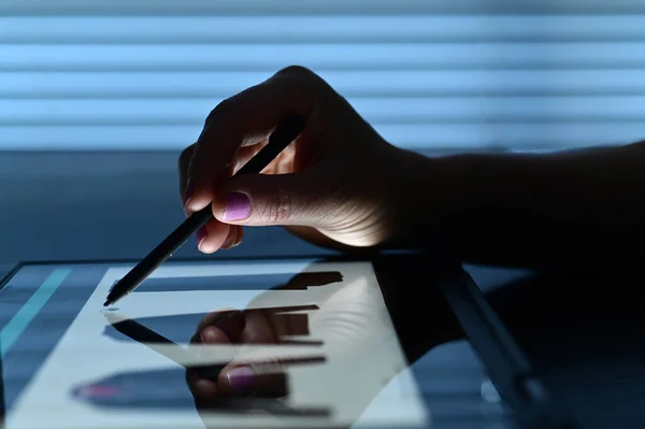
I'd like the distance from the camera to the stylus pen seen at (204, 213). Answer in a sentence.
The range from the camera to the stylus pen seen at (204, 213) is 62.1 cm.

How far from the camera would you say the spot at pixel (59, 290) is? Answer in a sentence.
The camera sees the spot at pixel (59, 290) at a depth of 61.5 cm.

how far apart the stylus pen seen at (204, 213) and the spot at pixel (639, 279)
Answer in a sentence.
Going straight from the stylus pen seen at (204, 213) to the spot at pixel (639, 279) covers 23.2 cm.

